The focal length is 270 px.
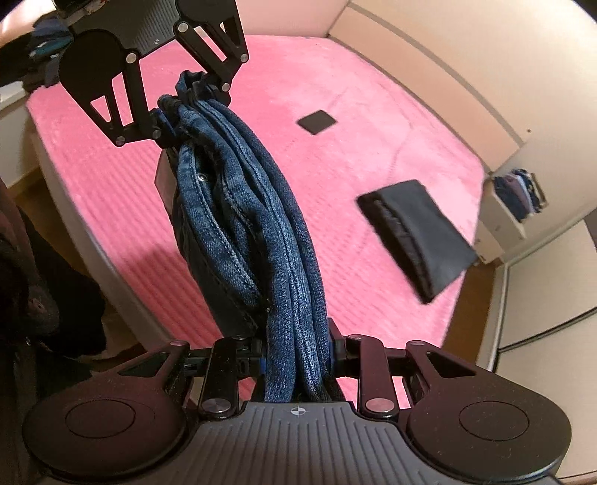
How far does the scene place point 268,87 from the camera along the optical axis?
33.04 inches

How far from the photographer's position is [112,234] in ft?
1.361

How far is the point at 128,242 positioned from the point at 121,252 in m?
0.023

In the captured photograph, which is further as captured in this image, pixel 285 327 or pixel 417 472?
pixel 285 327

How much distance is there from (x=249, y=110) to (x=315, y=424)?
2.758ft

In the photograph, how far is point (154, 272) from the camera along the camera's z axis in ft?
1.378

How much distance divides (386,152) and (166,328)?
0.896m

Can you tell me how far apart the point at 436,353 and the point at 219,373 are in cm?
7.0

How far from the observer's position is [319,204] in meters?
0.646

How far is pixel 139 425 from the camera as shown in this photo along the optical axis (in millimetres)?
46

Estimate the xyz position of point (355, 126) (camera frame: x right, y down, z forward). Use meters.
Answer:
(0.229, -0.499, 0.920)

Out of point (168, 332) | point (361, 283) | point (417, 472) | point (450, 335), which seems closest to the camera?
point (417, 472)

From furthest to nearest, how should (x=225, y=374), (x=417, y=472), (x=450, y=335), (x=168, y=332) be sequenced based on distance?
1. (x=450, y=335)
2. (x=168, y=332)
3. (x=225, y=374)
4. (x=417, y=472)

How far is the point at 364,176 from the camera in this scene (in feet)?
2.554

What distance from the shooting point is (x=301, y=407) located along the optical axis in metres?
0.061

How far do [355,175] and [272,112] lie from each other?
0.317 m

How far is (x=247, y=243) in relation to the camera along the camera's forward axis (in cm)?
11.3

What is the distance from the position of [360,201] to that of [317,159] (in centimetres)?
16.5

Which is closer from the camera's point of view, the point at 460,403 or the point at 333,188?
the point at 460,403

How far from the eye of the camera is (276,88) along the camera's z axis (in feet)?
2.791

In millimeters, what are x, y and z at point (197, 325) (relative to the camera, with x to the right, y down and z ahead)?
(-146, 96, 412)

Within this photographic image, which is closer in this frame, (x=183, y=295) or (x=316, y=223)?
(x=183, y=295)

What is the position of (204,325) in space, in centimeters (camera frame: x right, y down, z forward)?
(-13.7, 9.5, 41.7)
